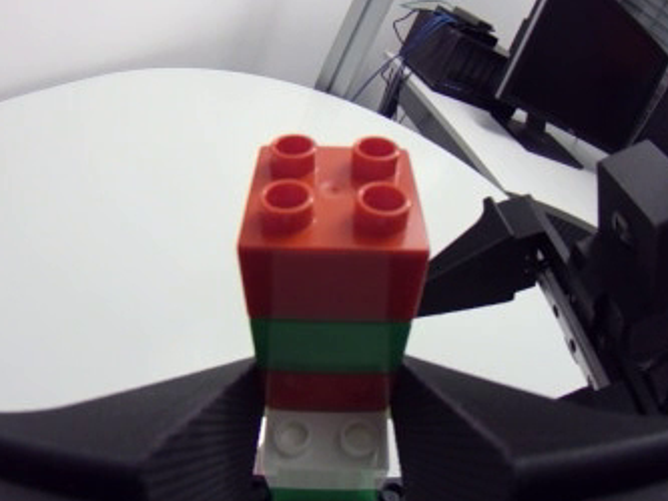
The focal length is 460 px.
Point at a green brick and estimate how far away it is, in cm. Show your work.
Position in the image: (352, 347)
Endpoints: (254, 344), (403, 348)
Size in pixels = √((403 - 254)² + (348 - 344)²) = 149 px
Physical size ≈ 3.0 cm
Depth = focal length × physical size / size in pixels = 460 × 3.0 / 149 = 9.3 cm
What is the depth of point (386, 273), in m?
0.08
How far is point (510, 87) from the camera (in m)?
1.08
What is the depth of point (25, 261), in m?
0.34
